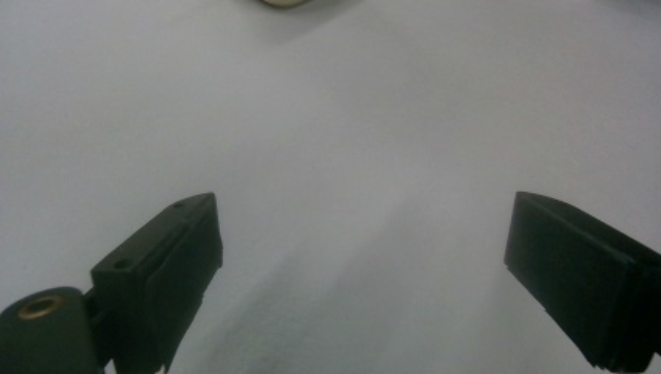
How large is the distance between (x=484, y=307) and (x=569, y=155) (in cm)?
10.5

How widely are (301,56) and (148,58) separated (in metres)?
0.094

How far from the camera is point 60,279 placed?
126 mm

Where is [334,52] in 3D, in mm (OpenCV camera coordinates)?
(2, -89, 221)

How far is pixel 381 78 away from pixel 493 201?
99 millimetres

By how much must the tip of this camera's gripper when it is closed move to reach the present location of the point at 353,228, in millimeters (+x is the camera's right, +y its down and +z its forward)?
(0, 10, 32)

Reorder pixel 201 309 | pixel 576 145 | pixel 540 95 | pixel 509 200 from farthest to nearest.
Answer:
1. pixel 540 95
2. pixel 576 145
3. pixel 509 200
4. pixel 201 309

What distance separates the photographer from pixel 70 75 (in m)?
0.195

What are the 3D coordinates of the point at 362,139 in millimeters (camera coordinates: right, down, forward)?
(16, -25, 177)

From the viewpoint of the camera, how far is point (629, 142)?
186 mm

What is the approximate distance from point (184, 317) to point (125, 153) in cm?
12.0

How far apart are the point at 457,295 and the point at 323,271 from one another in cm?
5.3

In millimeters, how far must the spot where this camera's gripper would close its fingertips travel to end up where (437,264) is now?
48

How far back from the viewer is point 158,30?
226mm

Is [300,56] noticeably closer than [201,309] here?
No

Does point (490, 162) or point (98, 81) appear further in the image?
point (98, 81)

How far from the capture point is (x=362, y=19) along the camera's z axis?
24.8 cm

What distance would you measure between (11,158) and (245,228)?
0.390 ft

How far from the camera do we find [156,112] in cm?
18.1

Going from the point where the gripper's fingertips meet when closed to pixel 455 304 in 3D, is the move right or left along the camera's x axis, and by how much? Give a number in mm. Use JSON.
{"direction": "right", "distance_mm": 38}

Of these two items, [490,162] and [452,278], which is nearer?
[452,278]

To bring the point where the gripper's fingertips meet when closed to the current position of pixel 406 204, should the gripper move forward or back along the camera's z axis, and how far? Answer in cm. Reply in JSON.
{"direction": "forward", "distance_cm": 4.1}

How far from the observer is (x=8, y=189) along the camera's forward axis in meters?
0.148

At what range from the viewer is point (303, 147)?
0.171m

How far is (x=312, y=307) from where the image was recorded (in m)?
0.125

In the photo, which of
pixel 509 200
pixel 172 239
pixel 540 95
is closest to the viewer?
pixel 172 239

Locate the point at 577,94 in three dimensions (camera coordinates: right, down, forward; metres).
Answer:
(0.153, -0.058, 0.209)
